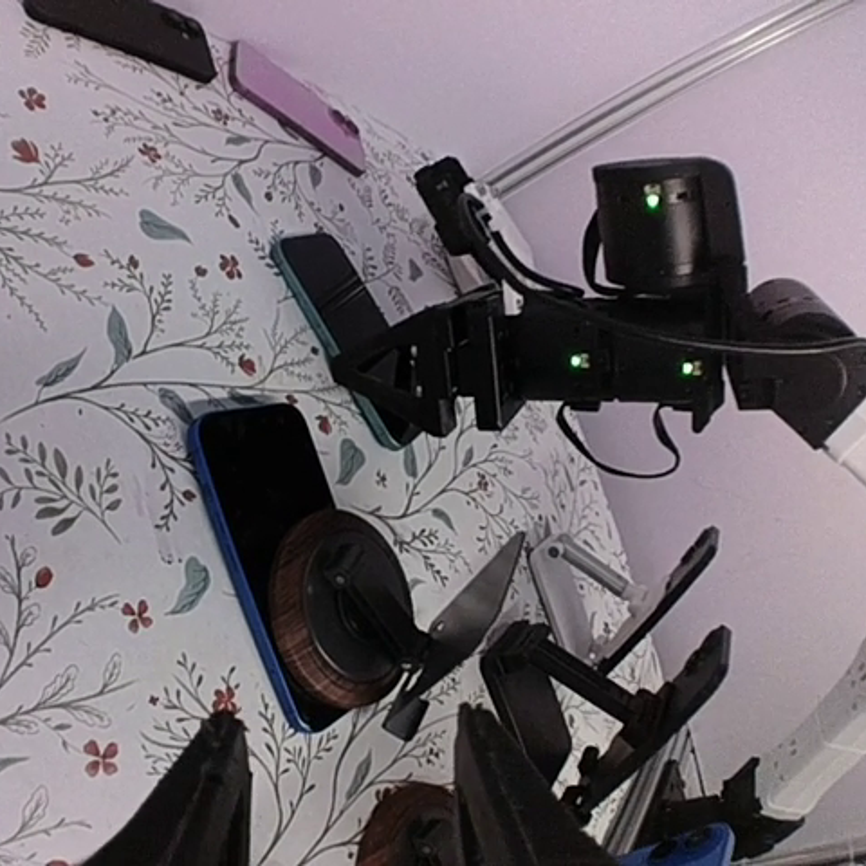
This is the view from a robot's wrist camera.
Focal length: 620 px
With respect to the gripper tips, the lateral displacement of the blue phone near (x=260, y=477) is 4 cm left.
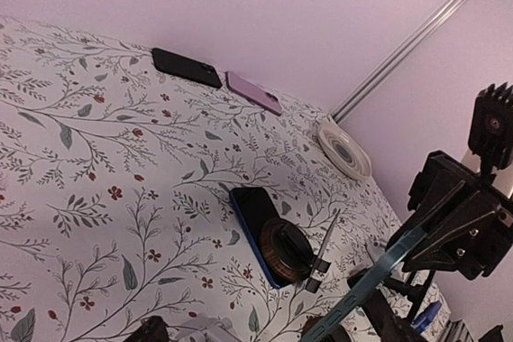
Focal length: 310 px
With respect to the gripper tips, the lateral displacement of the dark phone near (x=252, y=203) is 3 cm left.
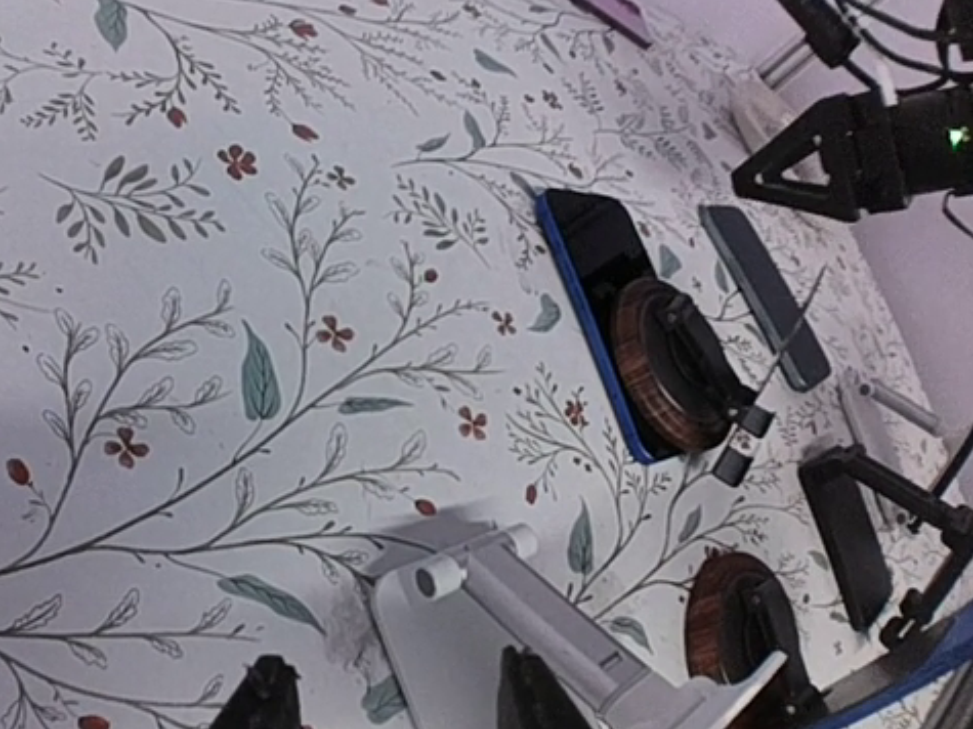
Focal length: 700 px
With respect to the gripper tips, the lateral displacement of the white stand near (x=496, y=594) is 3 cm right.
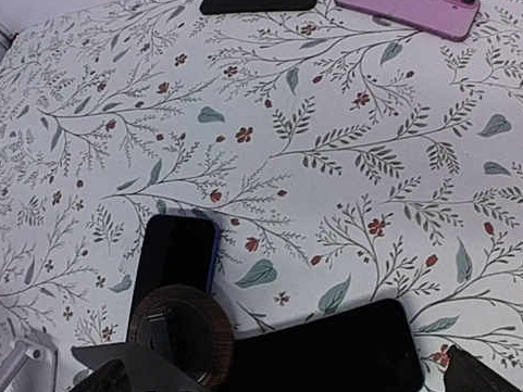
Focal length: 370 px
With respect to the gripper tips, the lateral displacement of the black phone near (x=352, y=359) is 5 cm right.
